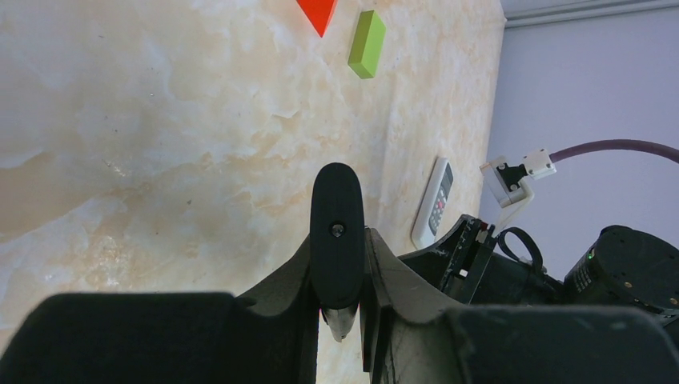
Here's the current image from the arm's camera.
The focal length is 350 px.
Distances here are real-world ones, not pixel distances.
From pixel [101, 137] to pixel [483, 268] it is 26 cm.
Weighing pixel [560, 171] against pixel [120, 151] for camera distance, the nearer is pixel [120, 151].
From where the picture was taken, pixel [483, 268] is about 28 cm away.
